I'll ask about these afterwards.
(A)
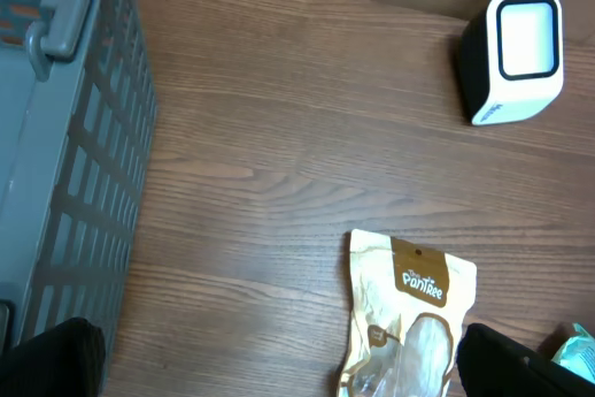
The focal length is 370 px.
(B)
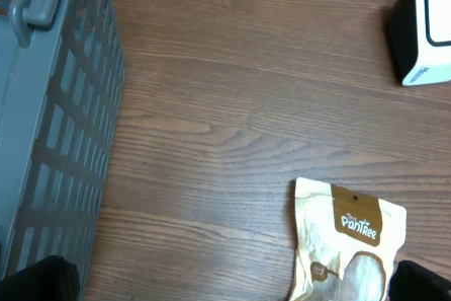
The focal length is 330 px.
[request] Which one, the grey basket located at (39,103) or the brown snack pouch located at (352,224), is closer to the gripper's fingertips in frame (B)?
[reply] The grey basket.
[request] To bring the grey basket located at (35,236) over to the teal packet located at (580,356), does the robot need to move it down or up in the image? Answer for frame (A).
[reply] Down.
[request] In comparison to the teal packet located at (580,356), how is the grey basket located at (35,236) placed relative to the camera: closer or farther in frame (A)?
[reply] Closer.
